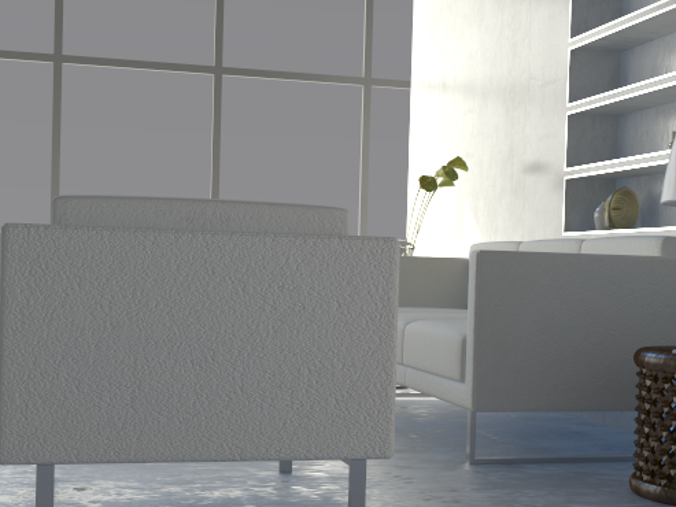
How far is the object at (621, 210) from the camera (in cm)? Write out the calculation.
Opposite edges: (622, 187), (622, 229)
Physical span ≈ 15.7 cm
Span in pixels = 229 - 187 = 42 px
Focal length ≈ 1220 px
Depth = focal length × physical span / span in pixels = 1220 × 15.7 / 42 = 456.0 cm
